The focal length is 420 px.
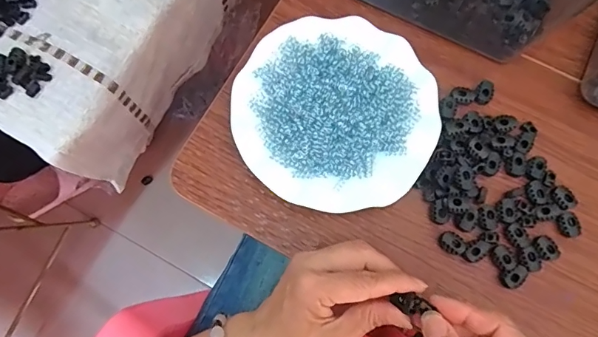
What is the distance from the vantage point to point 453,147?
38.2 centimetres

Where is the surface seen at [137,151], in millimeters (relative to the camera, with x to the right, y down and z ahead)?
(-216, -23, 561)

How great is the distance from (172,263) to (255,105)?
64.6 cm

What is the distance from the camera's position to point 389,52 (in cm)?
39.6

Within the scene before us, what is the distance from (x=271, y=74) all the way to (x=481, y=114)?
20.2 cm

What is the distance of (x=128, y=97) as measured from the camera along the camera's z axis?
18.60 inches

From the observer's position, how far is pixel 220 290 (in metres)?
0.478

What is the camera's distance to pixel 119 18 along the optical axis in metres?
0.453

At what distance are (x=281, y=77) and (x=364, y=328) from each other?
228 mm

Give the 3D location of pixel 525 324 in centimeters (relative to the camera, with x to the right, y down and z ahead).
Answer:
(19.2, 13.3, 35.3)

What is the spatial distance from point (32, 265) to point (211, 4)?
0.685 metres

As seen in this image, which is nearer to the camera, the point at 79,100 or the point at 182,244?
the point at 79,100

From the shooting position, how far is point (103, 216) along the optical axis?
2.906 feet

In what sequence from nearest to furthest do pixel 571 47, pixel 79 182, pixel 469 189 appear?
1. pixel 469 189
2. pixel 571 47
3. pixel 79 182

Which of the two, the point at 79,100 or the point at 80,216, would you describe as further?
the point at 80,216

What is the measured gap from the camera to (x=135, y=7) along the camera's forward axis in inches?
18.04

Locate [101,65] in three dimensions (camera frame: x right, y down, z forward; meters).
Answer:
(-0.206, -0.108, 0.439)

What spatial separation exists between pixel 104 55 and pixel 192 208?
52.8 cm

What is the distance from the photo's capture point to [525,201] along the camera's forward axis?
14.71 inches

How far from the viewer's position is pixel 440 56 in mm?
427

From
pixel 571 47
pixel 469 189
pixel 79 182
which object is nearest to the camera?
pixel 469 189

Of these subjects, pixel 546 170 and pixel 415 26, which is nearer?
pixel 546 170
